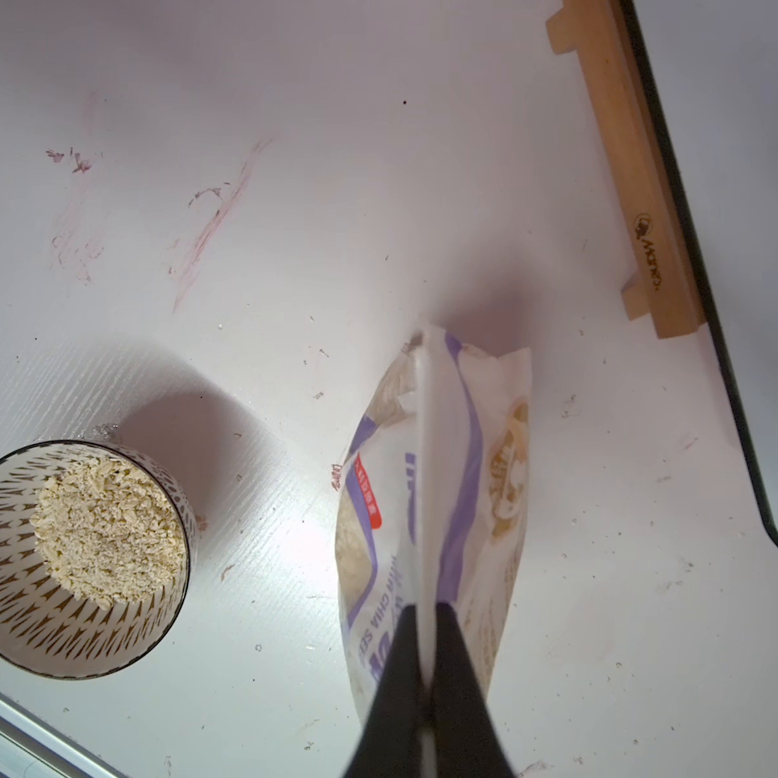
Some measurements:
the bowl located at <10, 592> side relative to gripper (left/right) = Left
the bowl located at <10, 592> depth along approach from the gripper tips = 9.6 cm
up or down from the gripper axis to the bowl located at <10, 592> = Down
